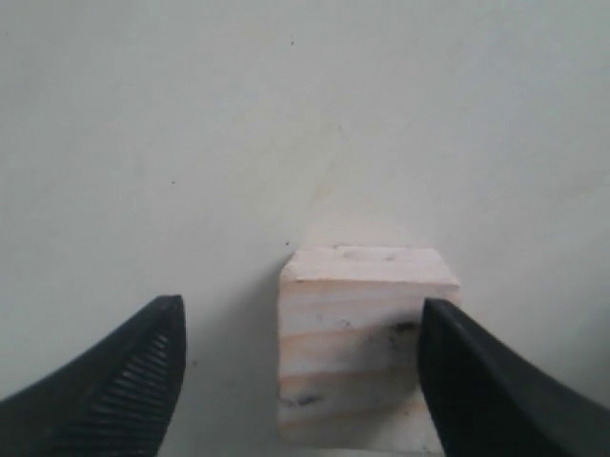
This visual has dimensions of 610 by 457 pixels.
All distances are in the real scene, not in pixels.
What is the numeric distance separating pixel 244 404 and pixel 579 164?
15.2cm

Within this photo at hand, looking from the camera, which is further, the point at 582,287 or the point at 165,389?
the point at 582,287

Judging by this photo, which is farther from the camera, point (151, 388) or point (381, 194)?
point (381, 194)

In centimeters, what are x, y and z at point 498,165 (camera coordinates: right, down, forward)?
(6.9, -1.5, 16.5)

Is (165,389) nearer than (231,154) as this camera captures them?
Yes

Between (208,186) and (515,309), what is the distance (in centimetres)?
12.2

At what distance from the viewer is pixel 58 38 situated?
182mm

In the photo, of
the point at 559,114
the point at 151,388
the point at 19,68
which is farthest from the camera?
the point at 19,68

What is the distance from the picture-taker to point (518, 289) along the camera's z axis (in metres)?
0.169

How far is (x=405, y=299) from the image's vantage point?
4.88 inches

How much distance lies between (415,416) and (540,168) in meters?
0.095

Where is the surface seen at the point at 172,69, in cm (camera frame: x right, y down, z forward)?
(-4.9, -5.2, 17.7)

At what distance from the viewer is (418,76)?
0.544 feet

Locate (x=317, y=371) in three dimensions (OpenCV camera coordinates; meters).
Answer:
(0.004, 0.045, 0.129)

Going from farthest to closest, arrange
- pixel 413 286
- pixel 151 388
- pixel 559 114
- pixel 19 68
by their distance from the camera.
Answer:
pixel 19 68
pixel 559 114
pixel 413 286
pixel 151 388

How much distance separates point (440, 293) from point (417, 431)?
0.127ft

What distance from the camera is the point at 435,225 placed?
170 millimetres

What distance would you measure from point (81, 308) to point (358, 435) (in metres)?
0.124

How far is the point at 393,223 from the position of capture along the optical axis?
17.2 cm

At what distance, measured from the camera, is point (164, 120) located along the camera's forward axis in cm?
17.9

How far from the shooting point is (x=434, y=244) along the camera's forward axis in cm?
17.1

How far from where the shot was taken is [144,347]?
0.299 feet

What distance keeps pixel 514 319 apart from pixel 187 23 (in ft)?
0.528
